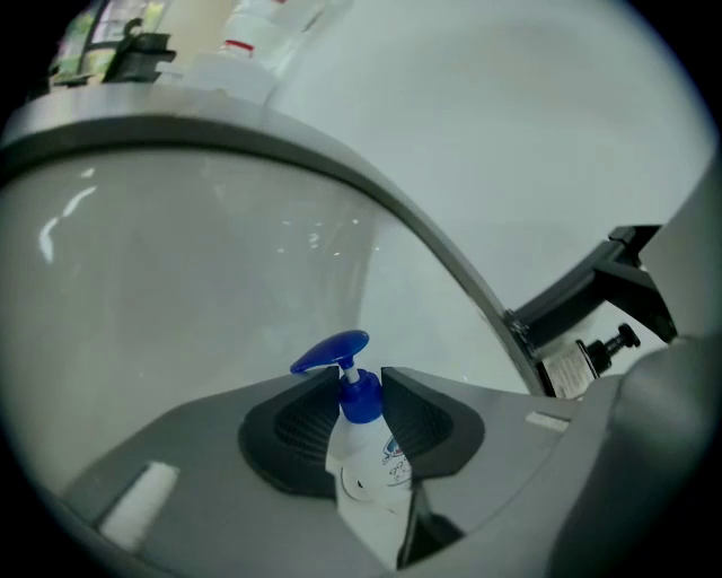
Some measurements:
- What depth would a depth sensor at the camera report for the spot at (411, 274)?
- ~14.7 cm
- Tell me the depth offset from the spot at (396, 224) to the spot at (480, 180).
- ~2.7 cm
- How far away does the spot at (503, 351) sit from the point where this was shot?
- ~12.2 cm
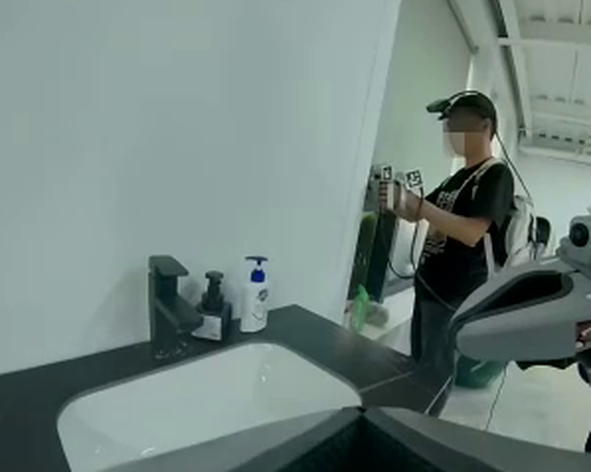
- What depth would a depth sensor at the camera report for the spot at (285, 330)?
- ~68.4 cm
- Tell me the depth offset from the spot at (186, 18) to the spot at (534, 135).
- ~296.1 cm
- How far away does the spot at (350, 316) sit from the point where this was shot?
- ~139.1 cm
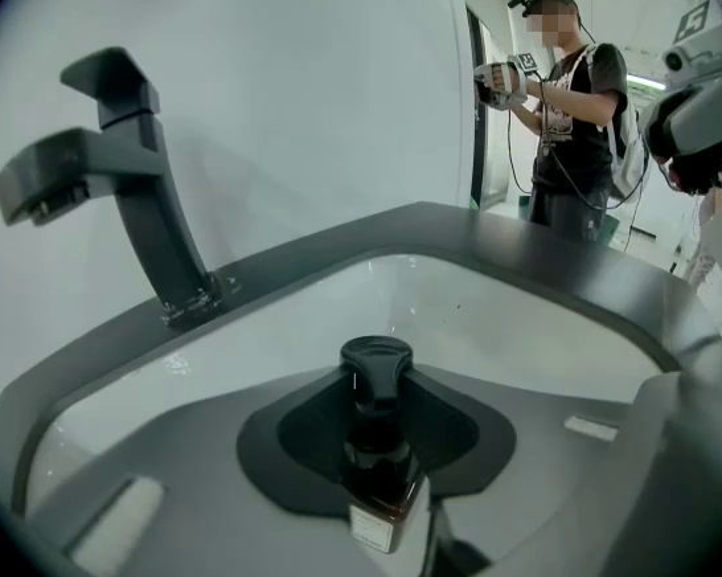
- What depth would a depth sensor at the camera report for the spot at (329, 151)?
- ~23.3 cm
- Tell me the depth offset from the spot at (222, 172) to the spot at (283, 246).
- ~6.8 cm
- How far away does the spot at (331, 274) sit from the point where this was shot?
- ~18.3 cm
